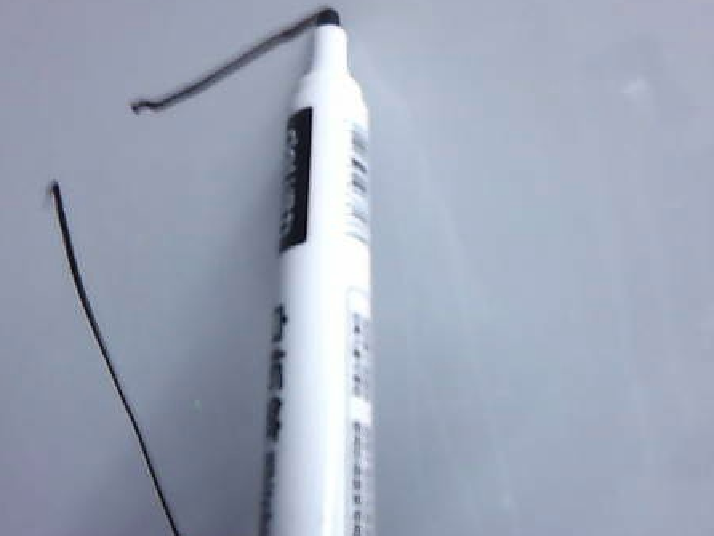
nearer to lens (the white marker pen seen at (320, 348) / the surface at (260, 360)): The white marker pen seen at (320, 348)
distance camera to the surface at (325, 482): 5 in
the surface at (344, 367) camera distance: 6 in
